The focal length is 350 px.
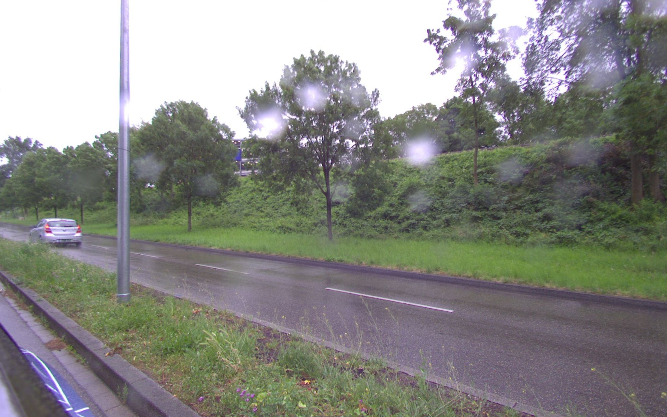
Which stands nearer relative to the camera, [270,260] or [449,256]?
[449,256]

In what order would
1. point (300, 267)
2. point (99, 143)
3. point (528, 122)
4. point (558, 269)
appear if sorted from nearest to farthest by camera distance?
1. point (558, 269)
2. point (300, 267)
3. point (528, 122)
4. point (99, 143)

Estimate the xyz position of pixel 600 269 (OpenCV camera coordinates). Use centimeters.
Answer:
(723, 160, 920)

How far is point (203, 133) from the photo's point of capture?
2513cm

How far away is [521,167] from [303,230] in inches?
528

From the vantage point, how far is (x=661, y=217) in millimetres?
12751

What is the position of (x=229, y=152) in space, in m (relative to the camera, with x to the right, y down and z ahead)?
(-7.96, -4.30, 28.02)

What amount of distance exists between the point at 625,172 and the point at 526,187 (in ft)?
13.2

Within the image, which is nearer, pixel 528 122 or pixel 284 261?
pixel 284 261

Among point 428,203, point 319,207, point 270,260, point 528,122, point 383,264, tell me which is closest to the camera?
point 383,264

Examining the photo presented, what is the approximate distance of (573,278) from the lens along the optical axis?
799 centimetres

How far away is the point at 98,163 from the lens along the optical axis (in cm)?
3325

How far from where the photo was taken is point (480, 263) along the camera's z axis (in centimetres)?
1018

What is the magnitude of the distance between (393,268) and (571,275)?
443cm

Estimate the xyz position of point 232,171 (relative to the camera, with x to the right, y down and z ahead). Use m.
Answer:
(-8.24, -2.99, 29.90)

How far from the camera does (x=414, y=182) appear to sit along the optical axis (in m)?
22.3

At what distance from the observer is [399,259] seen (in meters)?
11.1

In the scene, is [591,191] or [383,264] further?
[591,191]

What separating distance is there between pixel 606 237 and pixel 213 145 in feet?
79.1

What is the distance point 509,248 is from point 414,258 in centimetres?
510

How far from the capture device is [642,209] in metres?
13.9

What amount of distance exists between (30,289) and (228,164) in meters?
23.1

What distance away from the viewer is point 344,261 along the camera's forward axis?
39.0ft
